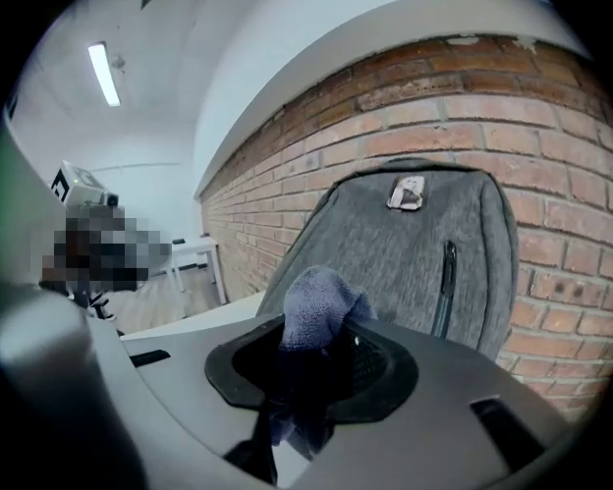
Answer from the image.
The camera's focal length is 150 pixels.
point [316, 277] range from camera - 96 mm
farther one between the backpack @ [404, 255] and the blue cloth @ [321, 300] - The backpack
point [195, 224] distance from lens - 2594 mm
